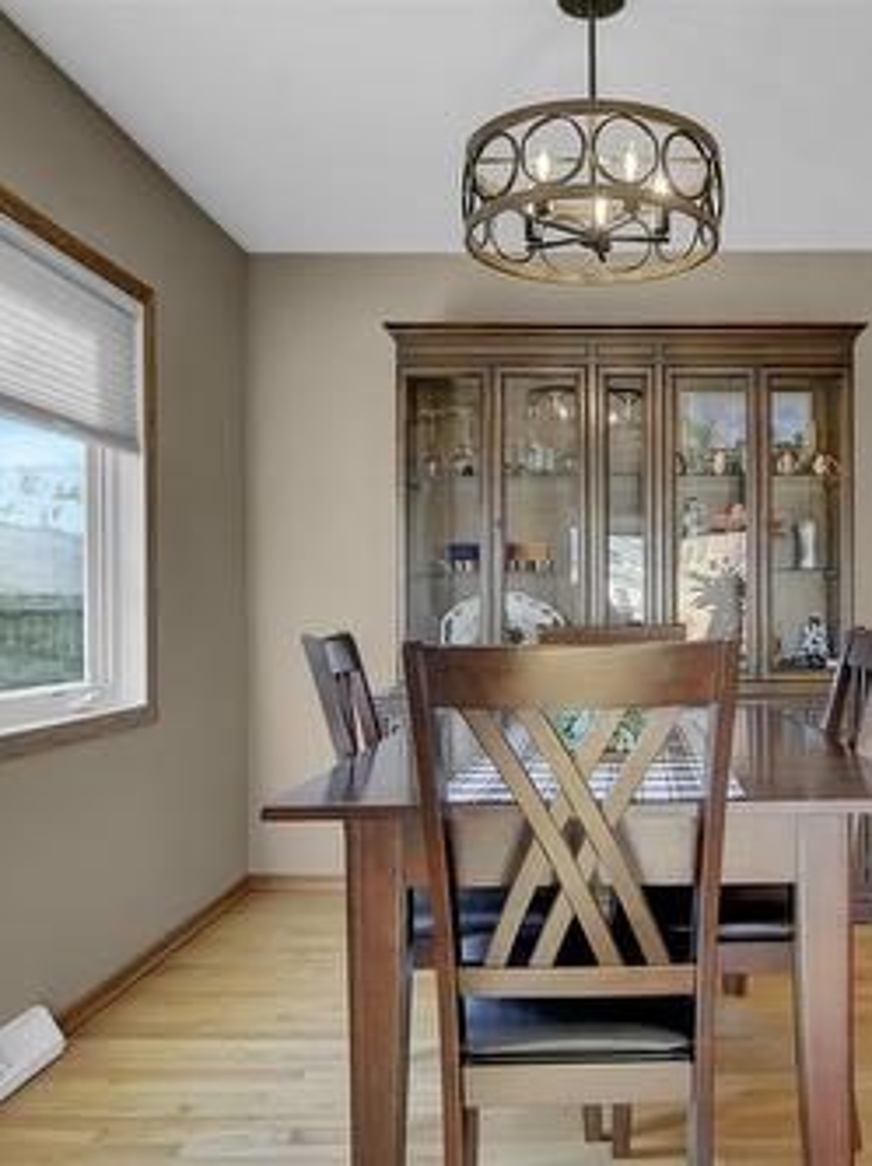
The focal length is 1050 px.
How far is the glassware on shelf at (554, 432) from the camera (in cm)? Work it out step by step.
Edges: (552, 382), (550, 472)
True size ≈ 34.3 cm
Size in the image = √((552 - 550)² + (472 - 382)²) = 90 px
Depth = focal length × true size / size in the image = 1050 × 34.3 / 90 = 400.2 cm
